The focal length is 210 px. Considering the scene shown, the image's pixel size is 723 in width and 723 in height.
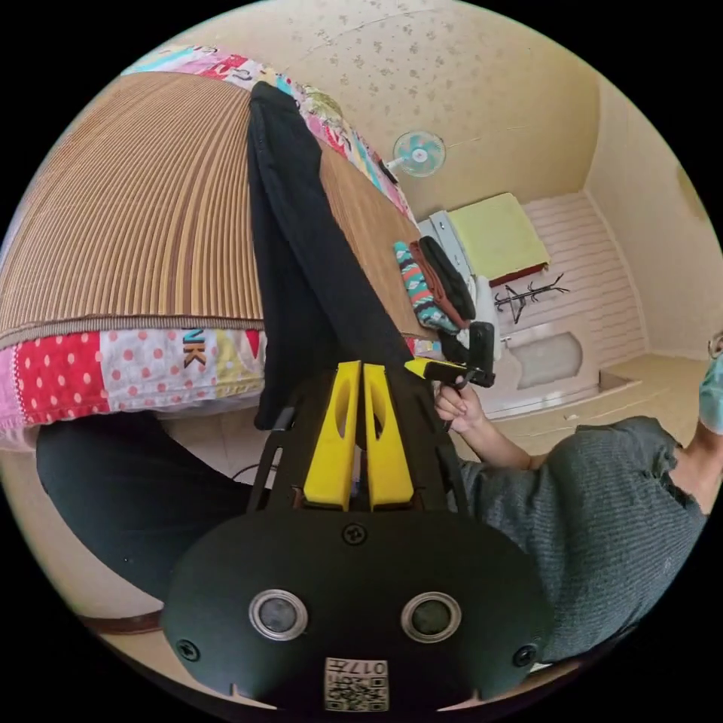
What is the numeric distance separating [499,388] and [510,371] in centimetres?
23.2

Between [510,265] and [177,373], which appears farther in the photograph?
[510,265]

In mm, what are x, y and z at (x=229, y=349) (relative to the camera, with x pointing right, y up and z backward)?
(-143, 18, -197)

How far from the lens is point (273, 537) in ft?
0.140

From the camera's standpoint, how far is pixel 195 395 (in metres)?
0.178

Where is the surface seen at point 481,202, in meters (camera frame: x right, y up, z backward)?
(1.193, 1.681, -1.591)

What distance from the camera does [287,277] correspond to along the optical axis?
25.0 centimetres

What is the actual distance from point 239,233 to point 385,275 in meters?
0.435

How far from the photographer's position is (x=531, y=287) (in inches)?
68.00

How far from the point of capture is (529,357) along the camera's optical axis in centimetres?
194.0

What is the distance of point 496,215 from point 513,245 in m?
0.368

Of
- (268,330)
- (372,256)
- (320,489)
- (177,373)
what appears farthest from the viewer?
(372,256)

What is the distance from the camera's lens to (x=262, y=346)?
0.766ft

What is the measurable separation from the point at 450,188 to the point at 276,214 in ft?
6.847

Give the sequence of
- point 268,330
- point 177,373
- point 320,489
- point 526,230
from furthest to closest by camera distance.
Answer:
point 526,230 → point 268,330 → point 177,373 → point 320,489

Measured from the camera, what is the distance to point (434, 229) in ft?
5.974

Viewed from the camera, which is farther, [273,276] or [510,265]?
[510,265]

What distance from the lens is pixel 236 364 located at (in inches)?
8.19

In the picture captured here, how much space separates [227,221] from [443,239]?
83.67 inches

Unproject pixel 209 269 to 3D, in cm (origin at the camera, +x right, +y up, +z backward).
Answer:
(-16.8, 10.4, -18.0)

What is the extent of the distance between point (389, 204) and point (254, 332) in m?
0.966

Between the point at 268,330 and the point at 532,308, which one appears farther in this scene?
the point at 532,308

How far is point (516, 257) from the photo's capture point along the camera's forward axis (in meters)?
1.569
